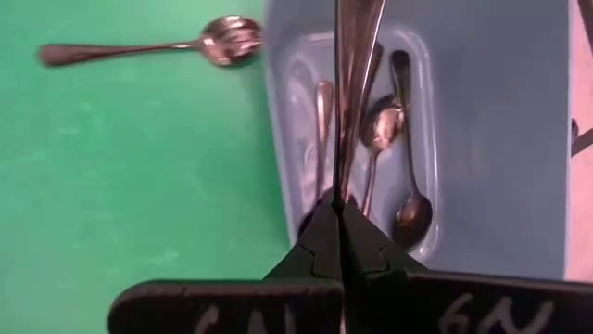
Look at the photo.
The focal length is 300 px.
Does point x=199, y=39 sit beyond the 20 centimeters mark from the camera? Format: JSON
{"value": true}
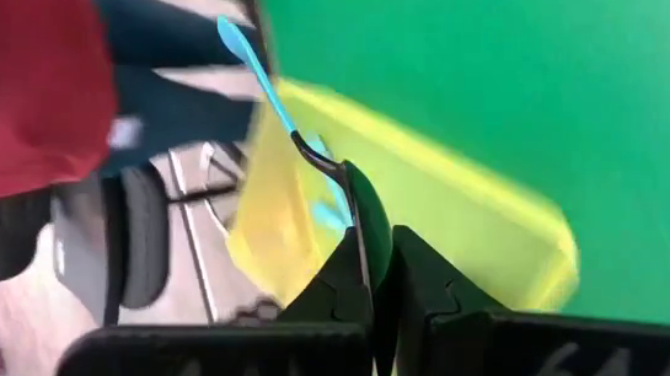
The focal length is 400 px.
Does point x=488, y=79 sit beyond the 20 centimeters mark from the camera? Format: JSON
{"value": true}
